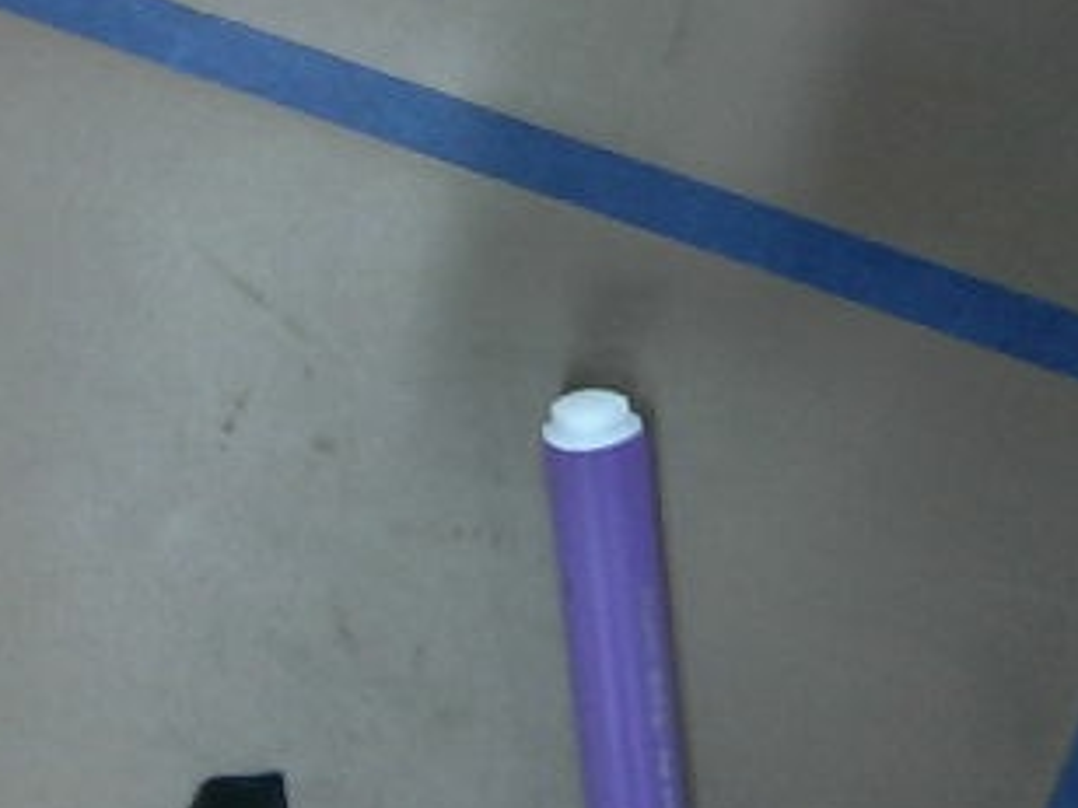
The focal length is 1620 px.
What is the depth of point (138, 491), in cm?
25.7
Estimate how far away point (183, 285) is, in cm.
25.1
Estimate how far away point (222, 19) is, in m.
0.24
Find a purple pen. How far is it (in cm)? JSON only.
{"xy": [596, 442], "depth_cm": 24.1}
